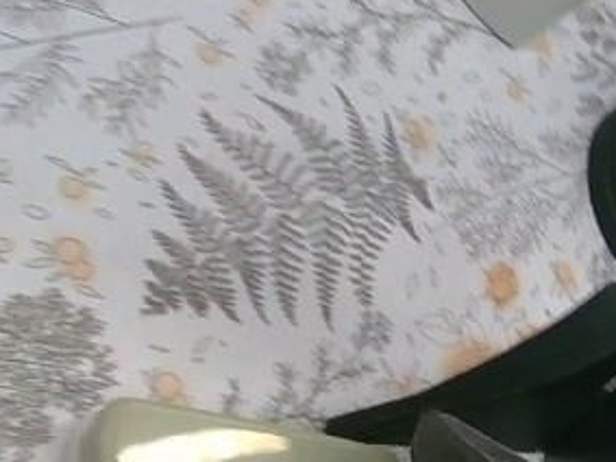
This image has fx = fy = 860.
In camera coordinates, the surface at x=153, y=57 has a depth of 0.341 m.
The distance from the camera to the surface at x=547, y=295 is 0.430 m.
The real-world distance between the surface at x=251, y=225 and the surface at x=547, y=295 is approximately 0.166 m.
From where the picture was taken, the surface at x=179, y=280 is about 0.318 m away.
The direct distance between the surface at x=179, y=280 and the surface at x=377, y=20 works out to 0.172 m.
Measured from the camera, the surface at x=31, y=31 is 0.314 m away.
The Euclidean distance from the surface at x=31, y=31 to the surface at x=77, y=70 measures 0.021 m.
